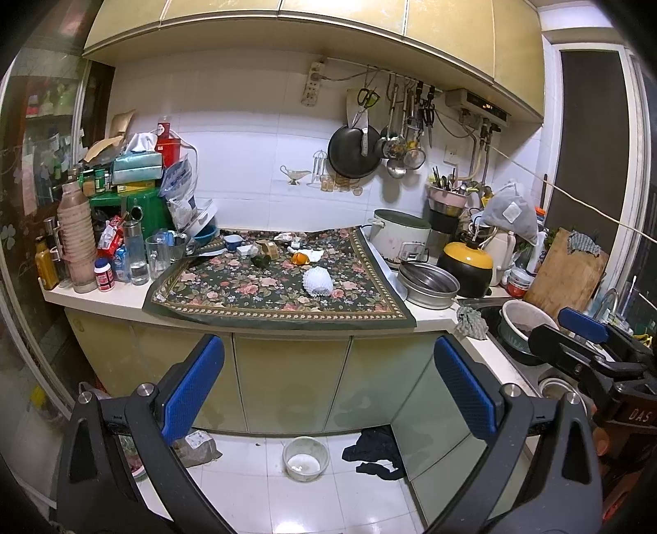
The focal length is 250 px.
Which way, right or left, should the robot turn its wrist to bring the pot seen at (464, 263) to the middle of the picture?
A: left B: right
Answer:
B
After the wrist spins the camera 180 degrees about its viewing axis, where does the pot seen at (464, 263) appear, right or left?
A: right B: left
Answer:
B
